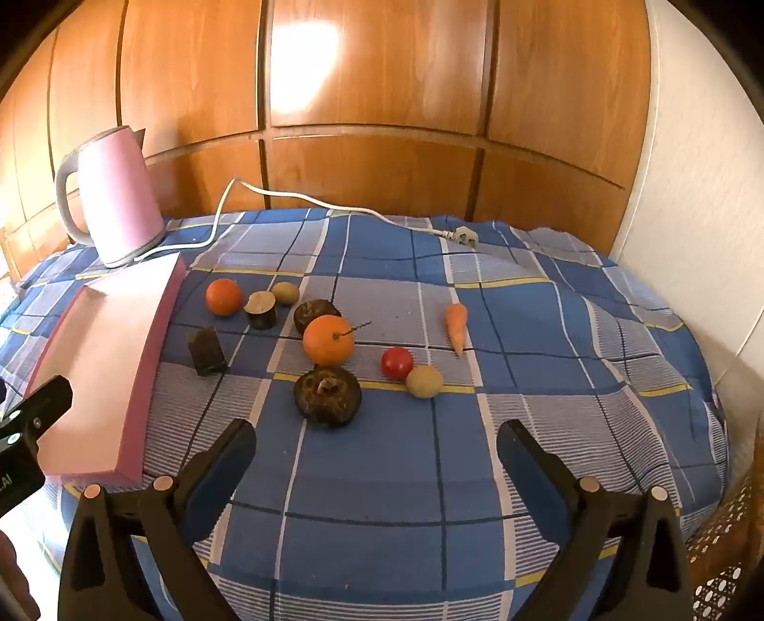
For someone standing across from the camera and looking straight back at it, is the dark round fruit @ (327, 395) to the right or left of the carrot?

Right.

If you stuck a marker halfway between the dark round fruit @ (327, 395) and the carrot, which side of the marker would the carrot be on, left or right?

Right.

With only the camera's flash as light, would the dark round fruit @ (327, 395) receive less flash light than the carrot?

No.

